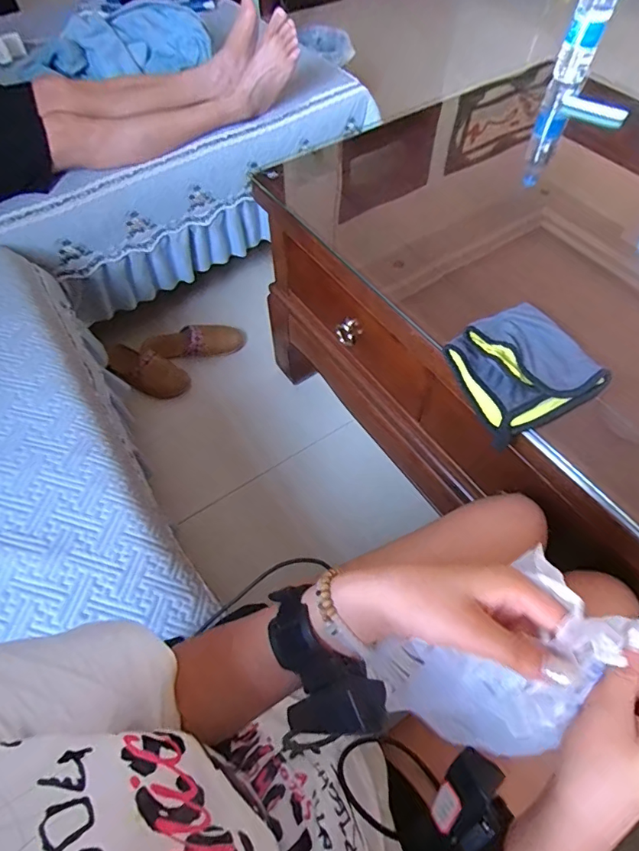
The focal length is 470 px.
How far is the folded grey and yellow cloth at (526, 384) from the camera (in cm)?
57.6
